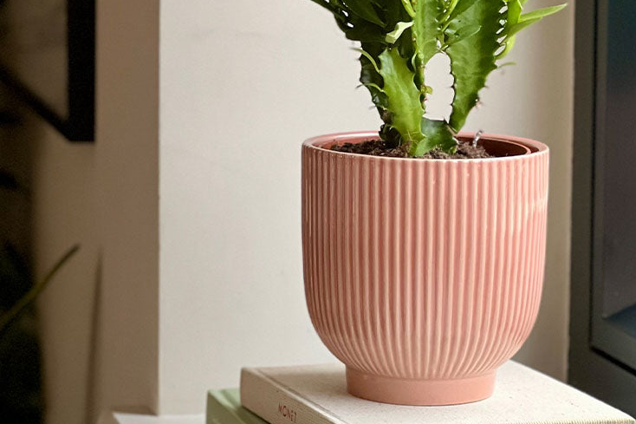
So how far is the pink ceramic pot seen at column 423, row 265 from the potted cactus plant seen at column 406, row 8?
roughly 14.2 cm
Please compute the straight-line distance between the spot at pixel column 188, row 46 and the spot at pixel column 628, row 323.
roughly 34.1 cm
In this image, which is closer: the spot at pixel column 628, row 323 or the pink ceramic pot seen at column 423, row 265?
the pink ceramic pot seen at column 423, row 265
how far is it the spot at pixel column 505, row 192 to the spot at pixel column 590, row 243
roughly 23.9 cm
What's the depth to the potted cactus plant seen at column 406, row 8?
roughly 100.4 cm
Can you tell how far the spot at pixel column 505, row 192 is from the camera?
roughly 102.7 cm
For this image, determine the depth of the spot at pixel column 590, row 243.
roughly 125.2 cm
